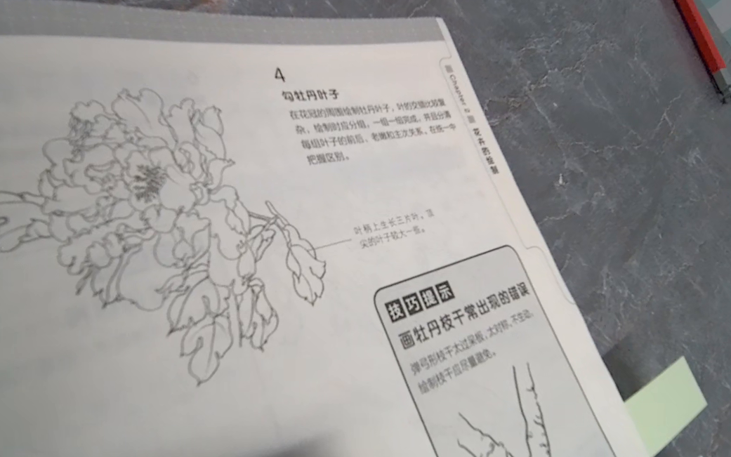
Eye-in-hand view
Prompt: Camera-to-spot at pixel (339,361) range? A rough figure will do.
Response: It's about 5 inches away.

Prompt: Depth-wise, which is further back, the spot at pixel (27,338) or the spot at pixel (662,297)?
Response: Probably the spot at pixel (662,297).

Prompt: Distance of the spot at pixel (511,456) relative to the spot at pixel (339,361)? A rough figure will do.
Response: Around 2 inches.

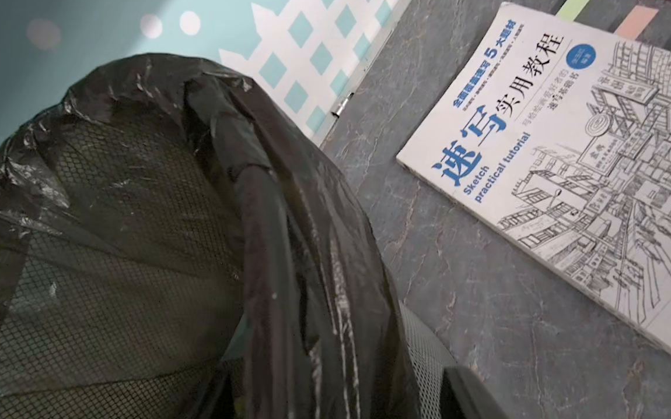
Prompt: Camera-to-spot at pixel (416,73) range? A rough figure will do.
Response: It's about 18 inches away.

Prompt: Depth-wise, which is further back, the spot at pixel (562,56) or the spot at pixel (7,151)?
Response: Probably the spot at pixel (562,56).

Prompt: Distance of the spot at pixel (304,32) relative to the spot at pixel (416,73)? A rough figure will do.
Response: Around 6 inches.

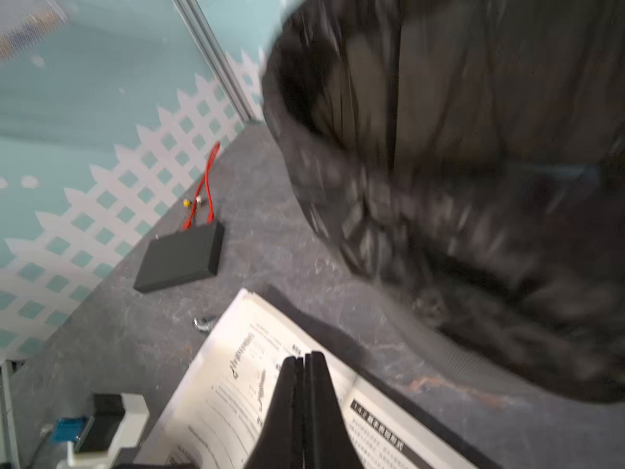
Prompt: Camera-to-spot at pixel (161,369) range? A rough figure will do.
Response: It's about 15 inches away.

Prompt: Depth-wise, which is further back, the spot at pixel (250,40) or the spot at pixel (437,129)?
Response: Probably the spot at pixel (250,40).

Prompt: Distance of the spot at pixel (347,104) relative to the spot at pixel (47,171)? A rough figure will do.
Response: Around 23 inches.

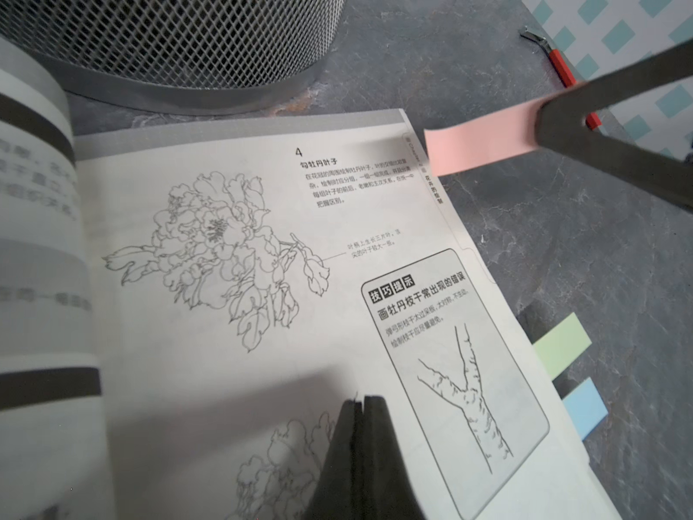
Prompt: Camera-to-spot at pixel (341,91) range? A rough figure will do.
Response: It's about 8 inches away.

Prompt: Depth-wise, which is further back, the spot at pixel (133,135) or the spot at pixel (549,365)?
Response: Probably the spot at pixel (549,365).

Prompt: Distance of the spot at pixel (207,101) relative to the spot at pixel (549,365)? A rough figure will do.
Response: Around 9 inches.

